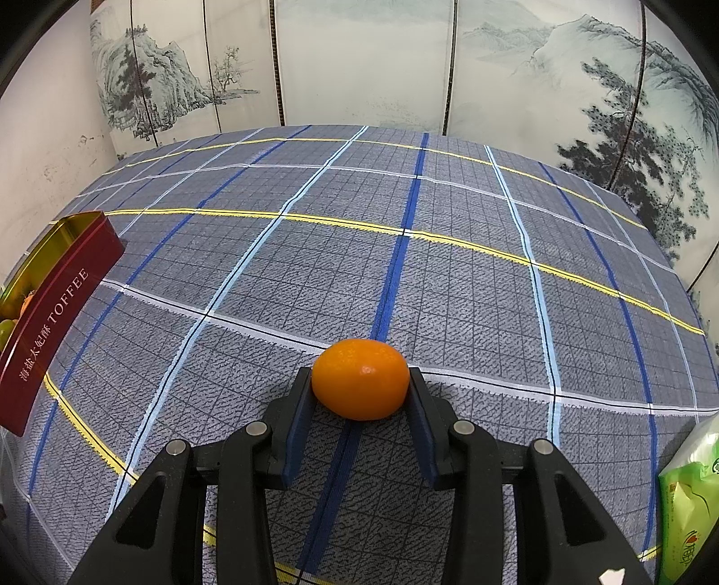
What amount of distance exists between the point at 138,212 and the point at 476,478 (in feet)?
1.318

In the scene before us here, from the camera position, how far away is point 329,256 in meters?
0.184

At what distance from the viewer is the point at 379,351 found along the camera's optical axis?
0.103m

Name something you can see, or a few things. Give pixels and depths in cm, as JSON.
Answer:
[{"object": "bench", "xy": [449, 288], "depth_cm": 16.5}, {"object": "small orange", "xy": [360, 379], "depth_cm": 9.7}]

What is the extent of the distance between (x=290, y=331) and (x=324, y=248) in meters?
0.071

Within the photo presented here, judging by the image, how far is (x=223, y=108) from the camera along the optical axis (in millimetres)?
822

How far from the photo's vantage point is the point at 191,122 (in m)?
0.910

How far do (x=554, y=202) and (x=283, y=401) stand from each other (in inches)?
13.84

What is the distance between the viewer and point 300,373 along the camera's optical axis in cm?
10.8

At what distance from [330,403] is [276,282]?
0.096 m

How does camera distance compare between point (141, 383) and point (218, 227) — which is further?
point (218, 227)

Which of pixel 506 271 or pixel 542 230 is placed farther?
pixel 542 230

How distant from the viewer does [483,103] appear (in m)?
0.511

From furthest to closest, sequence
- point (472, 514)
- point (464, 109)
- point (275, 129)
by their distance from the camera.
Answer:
point (464, 109), point (275, 129), point (472, 514)

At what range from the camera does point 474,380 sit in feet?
0.413

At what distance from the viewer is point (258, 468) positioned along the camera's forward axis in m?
0.064

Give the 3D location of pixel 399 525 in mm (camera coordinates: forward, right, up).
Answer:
(84, 17, -88)

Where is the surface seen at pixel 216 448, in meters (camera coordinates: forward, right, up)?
(0.071, -0.045, -0.045)
